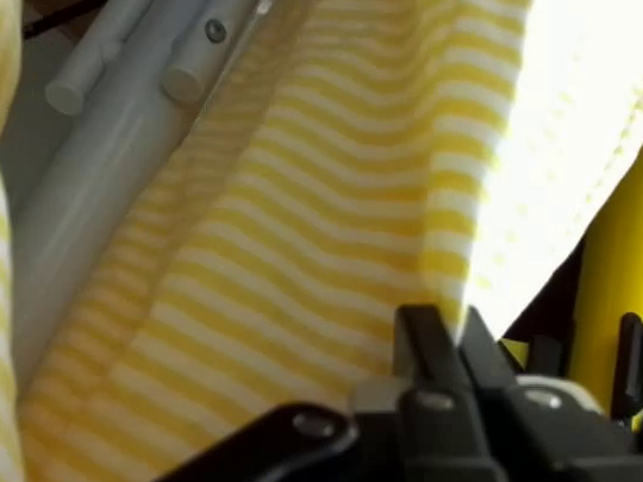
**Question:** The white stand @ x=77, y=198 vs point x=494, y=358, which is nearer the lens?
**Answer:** point x=494, y=358

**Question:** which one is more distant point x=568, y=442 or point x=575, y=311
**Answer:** point x=575, y=311

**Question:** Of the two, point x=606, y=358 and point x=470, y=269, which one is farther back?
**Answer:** point x=606, y=358

